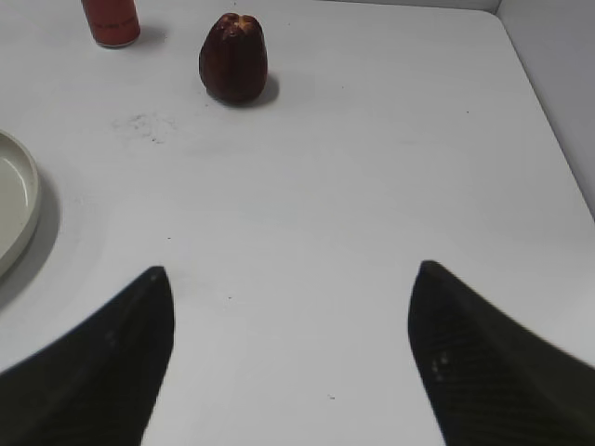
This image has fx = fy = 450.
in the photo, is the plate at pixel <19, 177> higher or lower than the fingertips higher
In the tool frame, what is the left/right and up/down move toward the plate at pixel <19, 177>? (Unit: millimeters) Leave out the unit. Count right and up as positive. [-225, -64]
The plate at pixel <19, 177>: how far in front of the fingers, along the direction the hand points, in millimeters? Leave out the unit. 267
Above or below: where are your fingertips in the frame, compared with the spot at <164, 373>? above
